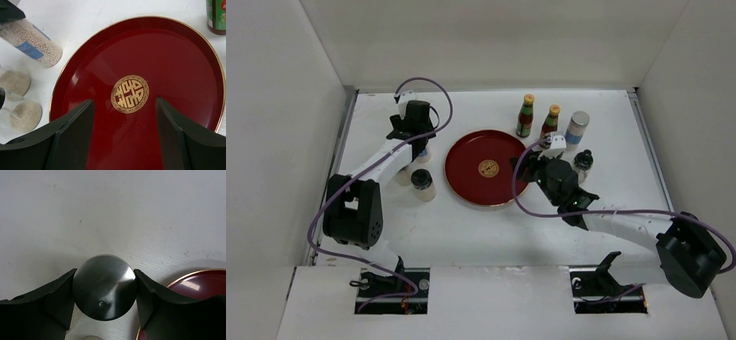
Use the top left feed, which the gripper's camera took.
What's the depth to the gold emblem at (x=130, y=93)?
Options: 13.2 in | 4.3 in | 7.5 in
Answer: 13.2 in
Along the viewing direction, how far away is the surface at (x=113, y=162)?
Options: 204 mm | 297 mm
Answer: 297 mm
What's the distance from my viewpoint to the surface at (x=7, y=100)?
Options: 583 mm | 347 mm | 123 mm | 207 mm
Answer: 347 mm
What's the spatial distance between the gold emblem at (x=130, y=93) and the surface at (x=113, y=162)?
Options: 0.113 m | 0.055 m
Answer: 0.113 m
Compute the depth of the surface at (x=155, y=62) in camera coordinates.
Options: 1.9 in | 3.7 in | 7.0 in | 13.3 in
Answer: 13.3 in
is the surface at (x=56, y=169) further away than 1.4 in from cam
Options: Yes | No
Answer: Yes
